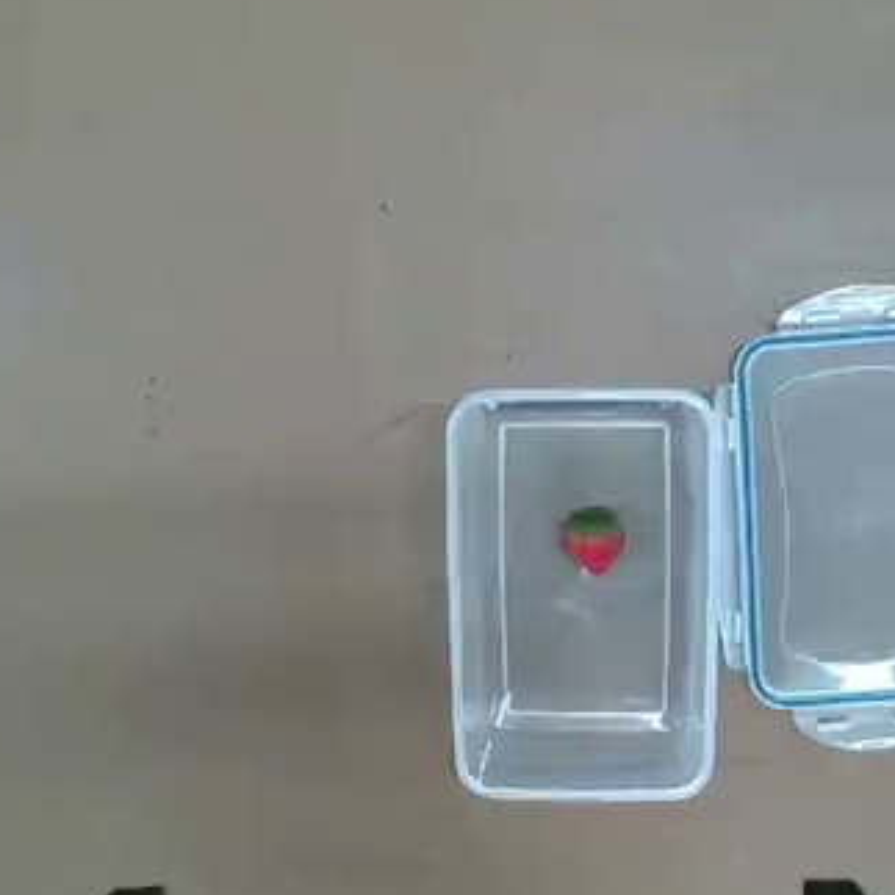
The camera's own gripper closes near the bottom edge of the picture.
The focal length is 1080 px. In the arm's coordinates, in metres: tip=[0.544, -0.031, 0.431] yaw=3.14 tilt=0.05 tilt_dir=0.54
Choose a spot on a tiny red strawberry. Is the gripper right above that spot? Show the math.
Tiny red strawberry: pixel (594, 541)
Going straight down, the gripper lands at: (578, 503)
Error right in the picture ~ 0.009 m
Error up in the picture ~ -0.017 m
Picture right, in the arm's axes = (cos(yaw), sin(yaw)) = (cos(3.14), sin(3.14)) = (-1.000, 0.002)
Picture up, in the arm's axes = (-sin(yaw), cos(yaw)) = (-0.002, -1.000)
Move = error right * picture right + error up * picture up = 0.009 * (-1.000, 0.002) + (-0.017) * (-0.002, -1.000) = (-0.009, 0.017) m
Target = tip + move = (0.544, -0.031) + (-0.009, 0.017) = (0.535, -0.014) m
Length of the move = sqrt((-0.009)**2 + 0.017**2) = 0.019 m
Lined up (within 0.02 m)? 0.019 < 0.02, so yes
